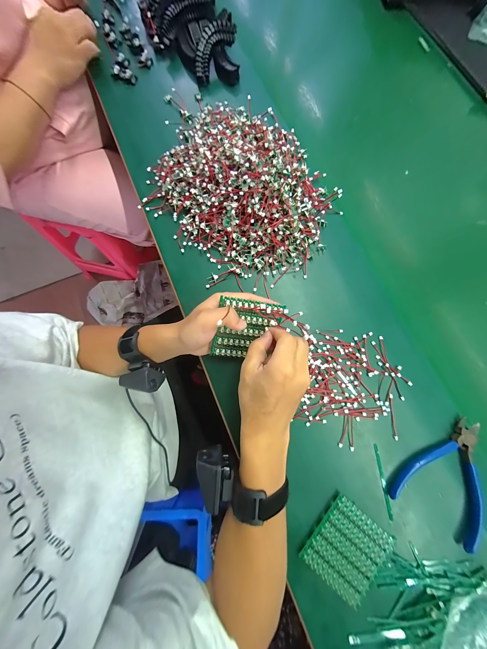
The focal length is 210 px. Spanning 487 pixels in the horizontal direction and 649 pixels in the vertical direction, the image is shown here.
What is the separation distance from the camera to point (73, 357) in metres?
0.32

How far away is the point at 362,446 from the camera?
28.7 centimetres

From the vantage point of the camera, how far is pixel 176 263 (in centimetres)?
34.4

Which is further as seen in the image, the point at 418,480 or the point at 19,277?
the point at 19,277

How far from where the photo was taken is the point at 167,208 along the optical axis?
358 mm

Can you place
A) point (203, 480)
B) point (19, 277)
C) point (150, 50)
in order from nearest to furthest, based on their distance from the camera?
1. point (203, 480)
2. point (150, 50)
3. point (19, 277)

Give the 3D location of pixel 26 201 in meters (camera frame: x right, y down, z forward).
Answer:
(-0.536, -0.305, 0.532)

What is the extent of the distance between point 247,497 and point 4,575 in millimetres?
198

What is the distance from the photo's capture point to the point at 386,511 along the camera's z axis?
271 millimetres

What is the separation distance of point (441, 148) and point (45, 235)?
1.22 meters

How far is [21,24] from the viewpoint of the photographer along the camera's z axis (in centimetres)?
37.0

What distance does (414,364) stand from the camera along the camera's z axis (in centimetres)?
30.4

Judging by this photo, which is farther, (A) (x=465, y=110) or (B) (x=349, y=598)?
(A) (x=465, y=110)

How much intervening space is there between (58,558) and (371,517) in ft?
1.12

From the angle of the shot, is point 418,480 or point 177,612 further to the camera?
point 418,480

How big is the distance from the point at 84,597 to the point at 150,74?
78.7 cm

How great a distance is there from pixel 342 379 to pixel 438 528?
0.21m

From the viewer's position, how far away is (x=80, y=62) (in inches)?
15.81

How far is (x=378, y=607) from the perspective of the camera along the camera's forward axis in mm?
251

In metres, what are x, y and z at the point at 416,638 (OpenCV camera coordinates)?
(0.198, 0.358, 0.245)

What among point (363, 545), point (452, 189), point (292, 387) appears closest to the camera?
point (292, 387)

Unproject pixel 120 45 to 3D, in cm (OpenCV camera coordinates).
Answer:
(-25.0, -56.8, 43.7)

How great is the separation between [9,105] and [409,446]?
34.43 inches
